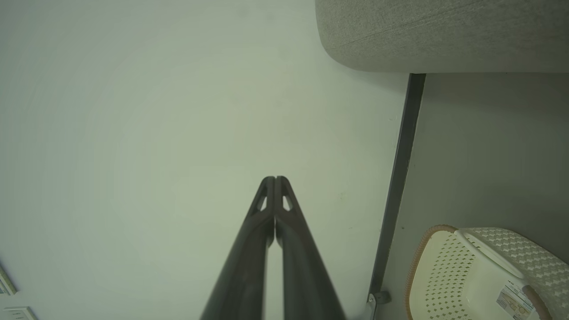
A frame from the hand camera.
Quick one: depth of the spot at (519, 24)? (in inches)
5.1

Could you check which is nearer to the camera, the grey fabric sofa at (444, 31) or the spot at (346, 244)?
grey fabric sofa at (444, 31)

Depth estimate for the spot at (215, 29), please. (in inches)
17.9

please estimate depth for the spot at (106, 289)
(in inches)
27.1

